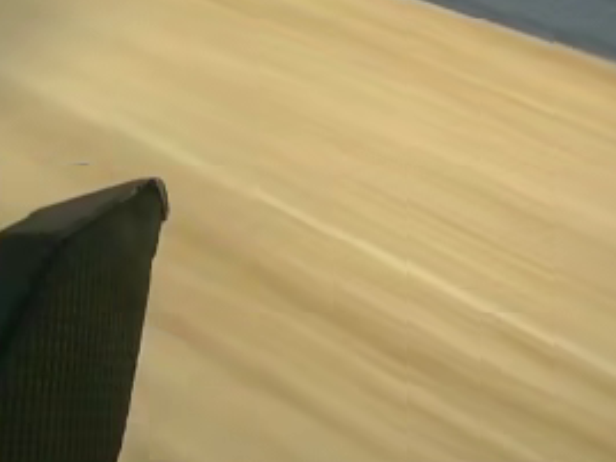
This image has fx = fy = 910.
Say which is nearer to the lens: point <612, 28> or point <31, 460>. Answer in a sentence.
It's point <31, 460>.

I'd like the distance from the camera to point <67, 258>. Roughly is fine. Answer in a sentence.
Its depth is about 81 mm.

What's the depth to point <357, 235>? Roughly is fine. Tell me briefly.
271 mm or so.

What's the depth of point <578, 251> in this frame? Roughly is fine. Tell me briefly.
Approximately 251 mm.

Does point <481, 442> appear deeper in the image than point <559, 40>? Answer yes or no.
No

